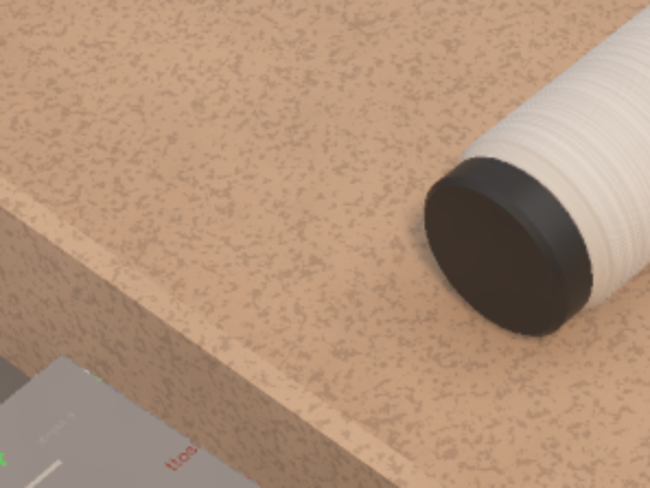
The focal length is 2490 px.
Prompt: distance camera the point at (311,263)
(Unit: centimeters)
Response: Along the camera's viewing axis, the point at (311,263) is 77.6 centimeters out.

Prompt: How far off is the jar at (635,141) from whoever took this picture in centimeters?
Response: In camera coordinates, the jar at (635,141) has a depth of 72.6 centimeters.

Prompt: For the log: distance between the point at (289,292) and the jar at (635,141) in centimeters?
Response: Between the point at (289,292) and the jar at (635,141), the distance is 11.8 centimeters.

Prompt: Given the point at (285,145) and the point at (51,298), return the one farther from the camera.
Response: Between the point at (285,145) and the point at (51,298), the object deeper in the scene is the point at (285,145).

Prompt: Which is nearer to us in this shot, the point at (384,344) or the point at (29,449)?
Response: Of the point at (29,449) and the point at (384,344), the one nearer the lens is the point at (29,449).

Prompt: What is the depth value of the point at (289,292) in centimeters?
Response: In this image, the depth of the point at (289,292) is roughly 76.8 centimeters.

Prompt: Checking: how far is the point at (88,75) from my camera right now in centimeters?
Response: The depth at the point at (88,75) is 84.5 centimeters.

